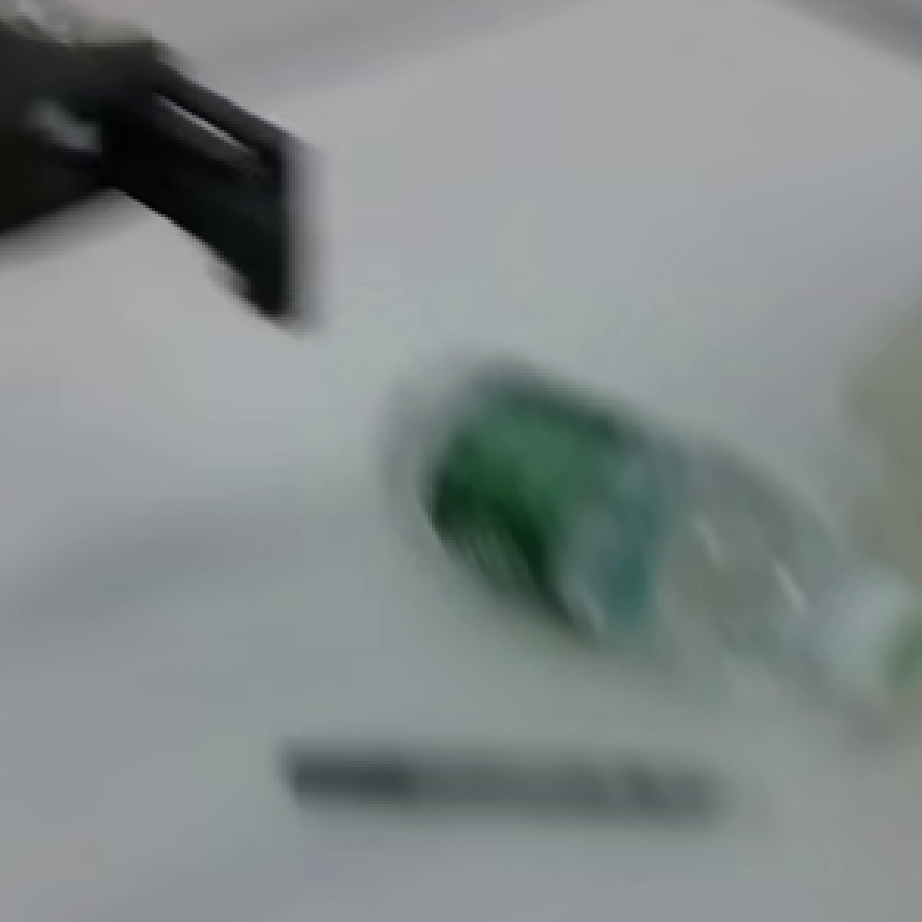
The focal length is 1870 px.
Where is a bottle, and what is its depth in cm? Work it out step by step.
Pixel: (641, 538)
Endpoints: (616, 647), (704, 445)
Size in pixels = sqrt((704 - 616)**2 + (647 - 445)**2) = 220 px
True size ~ 6.0 cm
Depth = focal length * true size / size in pixels = 1870 * 6.0 / 220 = 51.0 cm
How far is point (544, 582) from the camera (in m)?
0.513
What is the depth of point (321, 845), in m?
0.487
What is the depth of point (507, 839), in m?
0.479
